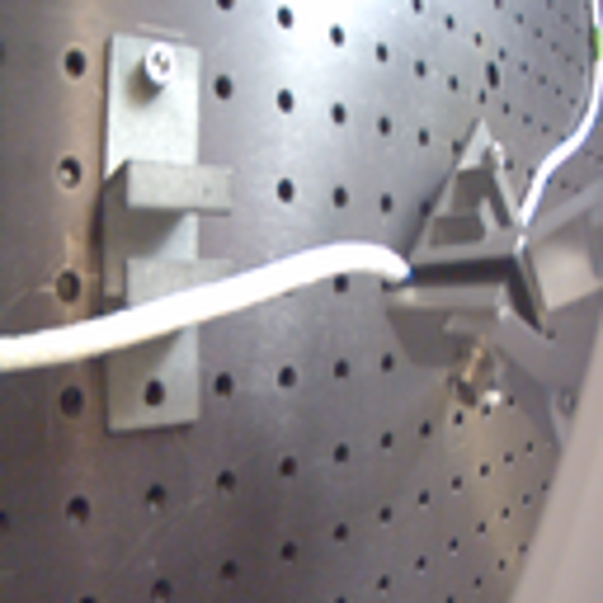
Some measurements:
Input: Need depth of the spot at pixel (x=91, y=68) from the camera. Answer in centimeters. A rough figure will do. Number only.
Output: 13
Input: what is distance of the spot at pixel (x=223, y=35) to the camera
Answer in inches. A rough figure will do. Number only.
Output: 6
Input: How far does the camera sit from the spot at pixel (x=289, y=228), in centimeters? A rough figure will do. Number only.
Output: 17
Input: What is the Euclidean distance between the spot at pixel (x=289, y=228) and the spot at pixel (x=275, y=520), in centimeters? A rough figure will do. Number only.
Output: 8
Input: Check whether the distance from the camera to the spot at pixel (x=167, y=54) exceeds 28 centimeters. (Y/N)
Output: N
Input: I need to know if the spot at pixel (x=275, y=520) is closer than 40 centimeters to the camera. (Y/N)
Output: Y
